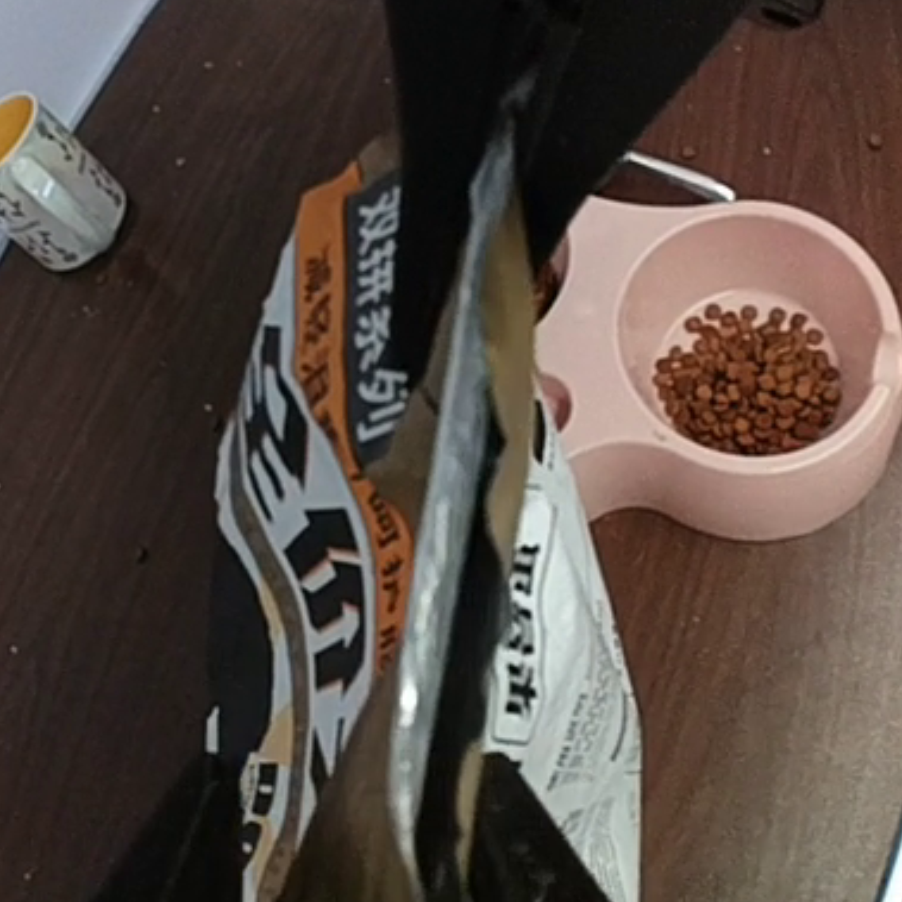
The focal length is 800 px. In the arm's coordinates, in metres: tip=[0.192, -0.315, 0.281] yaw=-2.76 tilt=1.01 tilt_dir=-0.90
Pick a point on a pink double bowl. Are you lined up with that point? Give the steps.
Pink double bowl: pixel (648, 267)
Going straight down, the gripper lands at: (600, 788)
Offset right in the image ~ 0.055 m
Offset up in the image ~ 0.224 m
Image right, in the arm's axes = (cos(yaw), sin(yaw)) = (cos(-2.76), sin(-2.76)) = (-0.928, -0.372)
Image up, in the arm's axes = (-sin(yaw), cos(yaw)) = (0.372, -0.928)
Move = offset right * image right + offset up * image up = 0.055 * (-0.928, -0.372) + 0.224 * (0.372, -0.928) = (0.032, -0.228) m
Goal = tip + move = (0.192, -0.315) + (0.032, -0.228) = (0.224, -0.543) m
Length of the move = sqrt(0.032**2 + (-0.228)**2) = 0.230 m
Lined up (within 0.02 m)? 0.230 >= 0.02, so no
